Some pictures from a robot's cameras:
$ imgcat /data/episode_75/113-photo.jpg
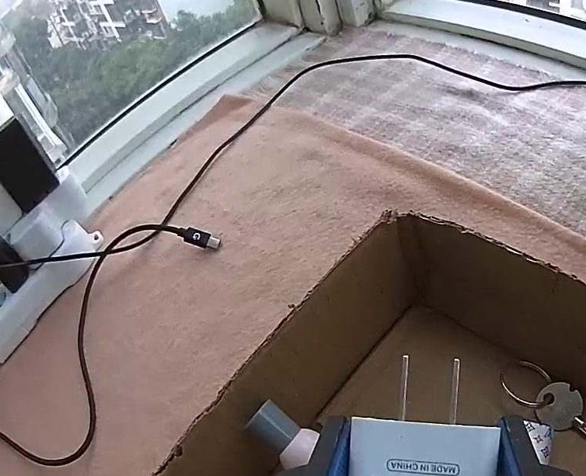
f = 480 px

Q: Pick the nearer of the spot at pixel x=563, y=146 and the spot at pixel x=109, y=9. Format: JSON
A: {"value": "spot at pixel x=563, y=146"}
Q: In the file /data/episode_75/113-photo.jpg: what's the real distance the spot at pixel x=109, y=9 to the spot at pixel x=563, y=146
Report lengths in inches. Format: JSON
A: {"value_in": 16.0}
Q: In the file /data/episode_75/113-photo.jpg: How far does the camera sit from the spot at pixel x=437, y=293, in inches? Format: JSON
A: {"value_in": 8.4}
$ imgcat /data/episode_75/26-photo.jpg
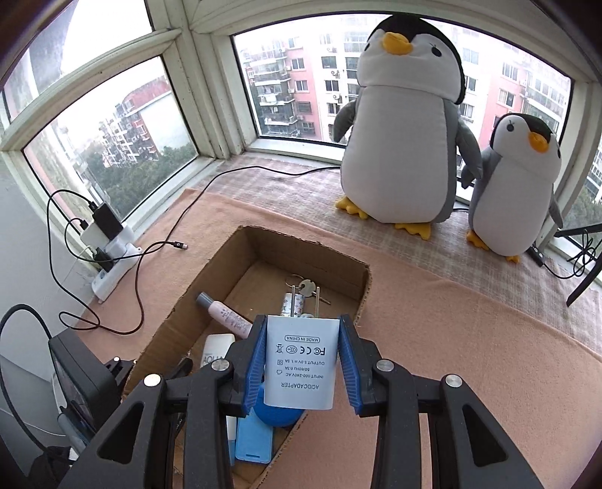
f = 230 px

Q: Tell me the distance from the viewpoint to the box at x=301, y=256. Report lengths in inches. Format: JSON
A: {"value_in": 10.3}
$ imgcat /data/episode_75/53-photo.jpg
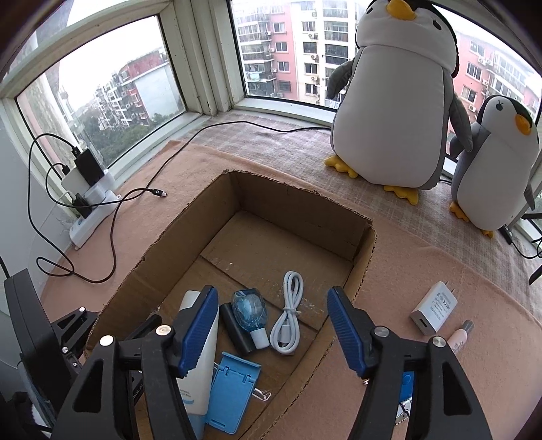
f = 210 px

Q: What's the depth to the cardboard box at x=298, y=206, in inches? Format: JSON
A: {"value_in": 8.0}
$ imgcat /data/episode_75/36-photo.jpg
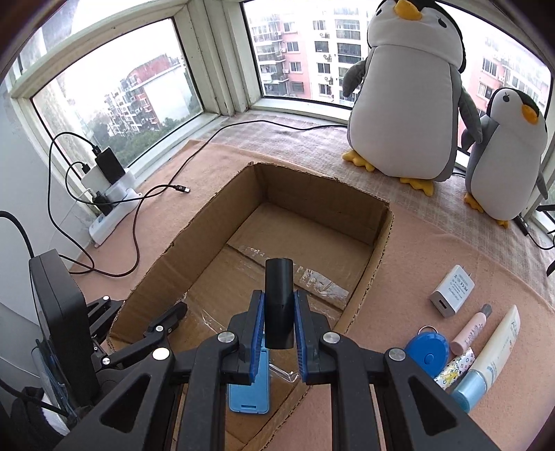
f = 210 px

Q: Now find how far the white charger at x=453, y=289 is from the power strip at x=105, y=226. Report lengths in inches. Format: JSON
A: {"value_in": 20.4}
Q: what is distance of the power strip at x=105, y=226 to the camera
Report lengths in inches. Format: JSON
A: {"value_in": 11.8}
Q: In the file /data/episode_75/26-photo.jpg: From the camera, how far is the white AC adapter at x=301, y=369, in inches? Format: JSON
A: {"value_in": 4.1}
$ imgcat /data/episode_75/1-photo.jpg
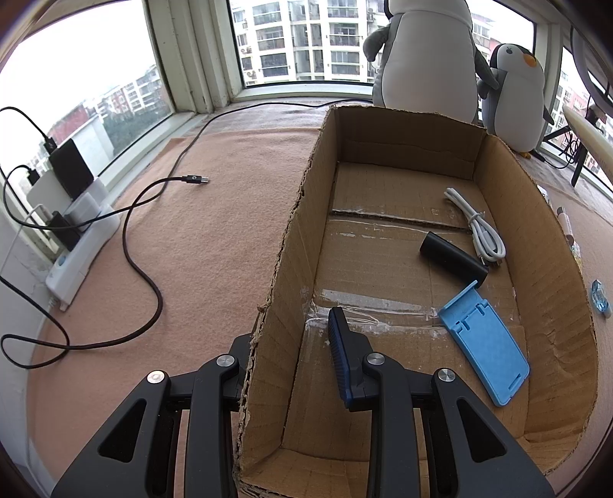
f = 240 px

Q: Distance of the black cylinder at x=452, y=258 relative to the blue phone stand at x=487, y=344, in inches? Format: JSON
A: {"value_in": 2.4}
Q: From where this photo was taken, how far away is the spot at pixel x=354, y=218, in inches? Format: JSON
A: {"value_in": 6.9}
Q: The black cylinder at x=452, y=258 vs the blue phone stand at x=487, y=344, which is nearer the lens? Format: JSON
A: {"value": "blue phone stand"}
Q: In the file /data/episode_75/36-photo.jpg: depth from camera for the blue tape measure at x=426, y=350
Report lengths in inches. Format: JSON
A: {"value_in": 5.4}
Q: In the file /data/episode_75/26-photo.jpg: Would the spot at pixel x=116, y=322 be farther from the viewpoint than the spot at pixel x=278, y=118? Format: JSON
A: {"value": false}
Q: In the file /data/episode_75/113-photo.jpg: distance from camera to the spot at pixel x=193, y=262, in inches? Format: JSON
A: {"value_in": 12.4}
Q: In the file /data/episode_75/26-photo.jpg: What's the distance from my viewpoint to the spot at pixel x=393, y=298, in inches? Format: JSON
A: {"value_in": 10.2}
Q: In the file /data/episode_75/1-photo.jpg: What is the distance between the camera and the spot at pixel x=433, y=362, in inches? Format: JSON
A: {"value_in": 4.2}
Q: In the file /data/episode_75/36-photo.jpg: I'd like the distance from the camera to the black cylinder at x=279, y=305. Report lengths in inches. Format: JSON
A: {"value_in": 4.5}
